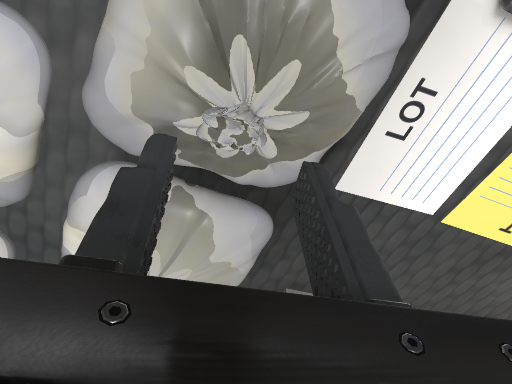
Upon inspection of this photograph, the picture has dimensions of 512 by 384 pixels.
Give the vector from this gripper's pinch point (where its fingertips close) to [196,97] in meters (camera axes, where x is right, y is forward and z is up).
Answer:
(-0.018, 0.007, 0.032)

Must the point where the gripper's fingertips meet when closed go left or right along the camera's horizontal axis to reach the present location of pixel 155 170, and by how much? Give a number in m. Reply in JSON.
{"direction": "left", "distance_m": 0.024}

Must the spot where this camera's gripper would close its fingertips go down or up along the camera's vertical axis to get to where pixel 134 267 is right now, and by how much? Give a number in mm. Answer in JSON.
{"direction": "down", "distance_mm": 26}

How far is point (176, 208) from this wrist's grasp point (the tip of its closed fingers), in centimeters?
7.5

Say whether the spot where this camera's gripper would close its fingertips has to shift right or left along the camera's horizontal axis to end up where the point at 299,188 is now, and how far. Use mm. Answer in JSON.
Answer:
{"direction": "right", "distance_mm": 25}

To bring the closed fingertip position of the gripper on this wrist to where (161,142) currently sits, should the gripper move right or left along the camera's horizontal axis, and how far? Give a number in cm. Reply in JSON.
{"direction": "left", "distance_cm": 2.6}

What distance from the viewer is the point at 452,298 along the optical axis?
12.75 inches

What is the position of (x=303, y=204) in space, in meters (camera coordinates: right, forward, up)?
(0.018, 0.141, -0.005)

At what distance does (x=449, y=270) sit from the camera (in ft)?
0.978

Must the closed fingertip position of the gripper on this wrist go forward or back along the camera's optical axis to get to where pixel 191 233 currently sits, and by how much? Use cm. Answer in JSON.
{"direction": "forward", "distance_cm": 6.7}

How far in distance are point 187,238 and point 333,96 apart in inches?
4.66

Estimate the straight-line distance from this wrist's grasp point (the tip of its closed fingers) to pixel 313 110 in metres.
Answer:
0.045

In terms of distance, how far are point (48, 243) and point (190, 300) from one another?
9.76 inches

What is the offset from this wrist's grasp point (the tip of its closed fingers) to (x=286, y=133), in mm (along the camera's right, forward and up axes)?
(22, 21, 18)

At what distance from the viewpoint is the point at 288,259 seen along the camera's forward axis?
285 millimetres

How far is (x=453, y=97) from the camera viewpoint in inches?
7.88

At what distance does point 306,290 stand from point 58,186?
0.203 m

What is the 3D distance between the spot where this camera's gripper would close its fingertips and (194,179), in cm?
8.6

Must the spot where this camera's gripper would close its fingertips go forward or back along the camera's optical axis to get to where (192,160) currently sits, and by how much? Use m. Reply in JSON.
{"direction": "forward", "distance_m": 0.038}

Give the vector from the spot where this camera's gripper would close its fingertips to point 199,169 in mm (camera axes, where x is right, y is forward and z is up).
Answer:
(-27, 75, 5)
